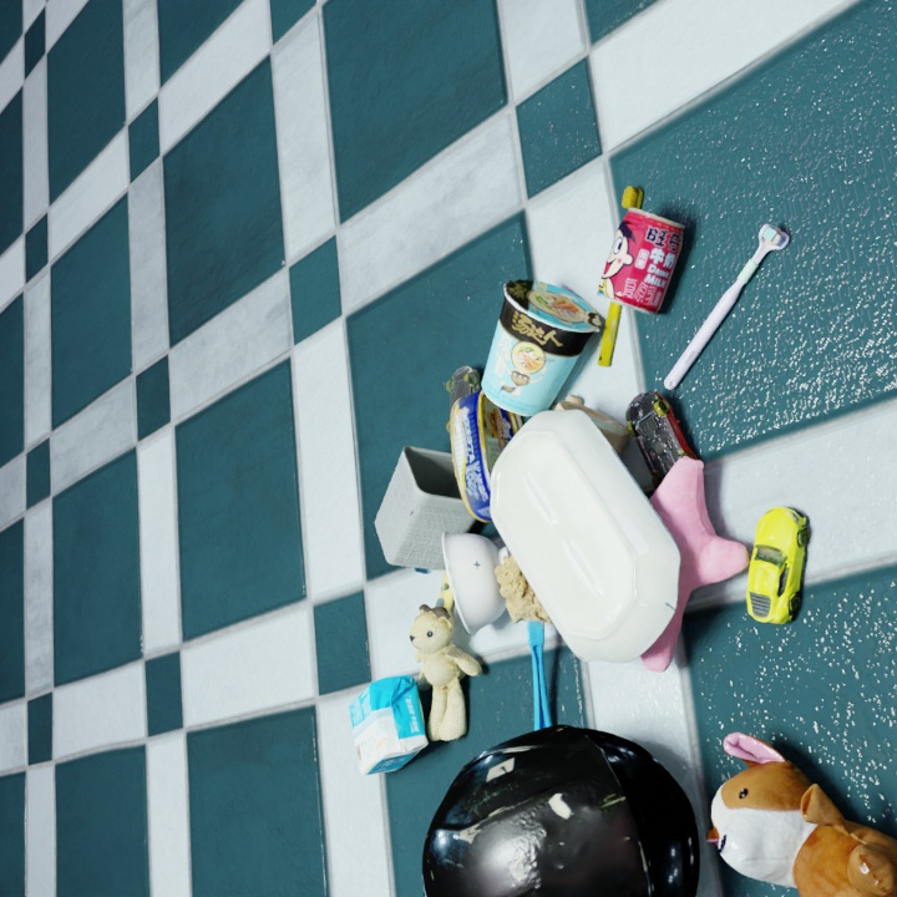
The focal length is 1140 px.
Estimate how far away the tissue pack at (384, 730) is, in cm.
133.8
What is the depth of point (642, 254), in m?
1.107
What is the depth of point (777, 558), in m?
1.000
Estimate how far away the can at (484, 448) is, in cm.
126.8
